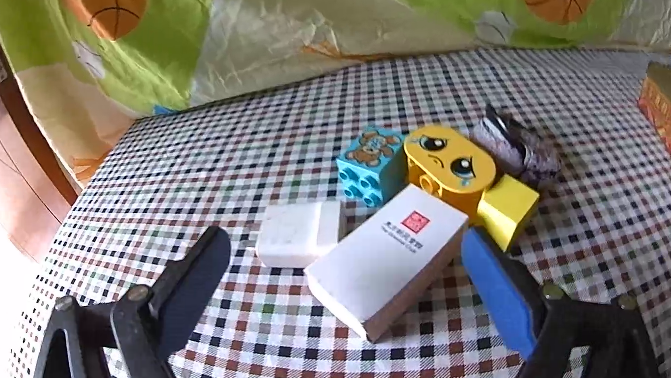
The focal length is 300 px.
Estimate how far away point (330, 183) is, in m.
0.215
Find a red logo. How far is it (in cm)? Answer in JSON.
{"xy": [415, 221], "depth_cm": 14.5}
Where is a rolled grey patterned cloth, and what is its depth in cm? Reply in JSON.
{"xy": [516, 144], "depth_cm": 16.5}
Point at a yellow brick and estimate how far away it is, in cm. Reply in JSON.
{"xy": [508, 208], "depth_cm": 13.6}
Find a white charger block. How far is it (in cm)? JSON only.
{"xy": [295, 237], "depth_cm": 15.8}
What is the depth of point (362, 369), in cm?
11.2
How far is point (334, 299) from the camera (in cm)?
12.0
